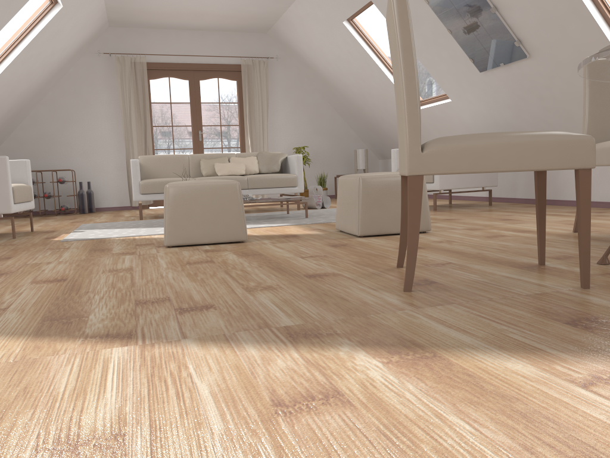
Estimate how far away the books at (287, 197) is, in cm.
509.1
